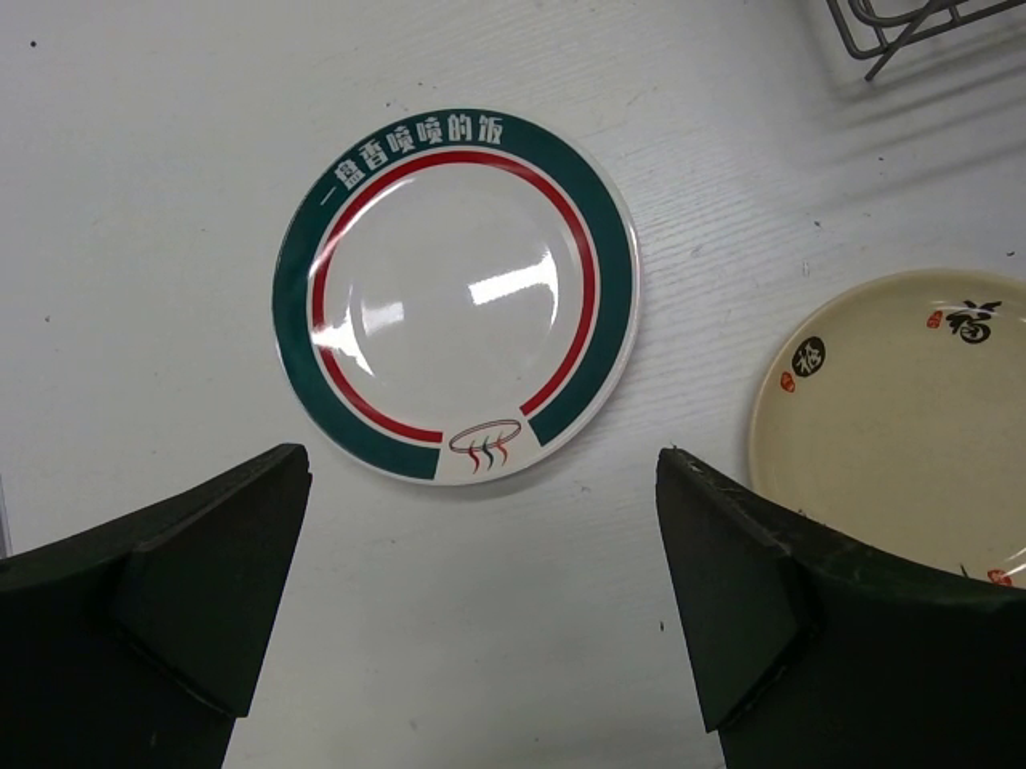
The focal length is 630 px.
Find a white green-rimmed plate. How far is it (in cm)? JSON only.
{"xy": [457, 276], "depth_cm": 30.9}
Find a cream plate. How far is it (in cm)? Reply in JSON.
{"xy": [888, 436], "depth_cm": 27.2}
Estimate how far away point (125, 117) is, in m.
0.37
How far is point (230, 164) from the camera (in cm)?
35.2
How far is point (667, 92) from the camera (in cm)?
30.5
